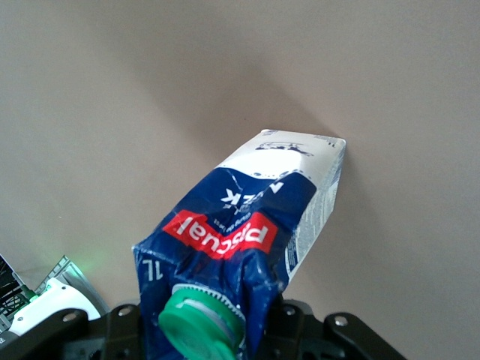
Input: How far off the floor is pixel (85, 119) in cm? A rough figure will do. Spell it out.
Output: Zero centimetres
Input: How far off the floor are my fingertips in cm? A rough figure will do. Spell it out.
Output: Thirteen centimetres
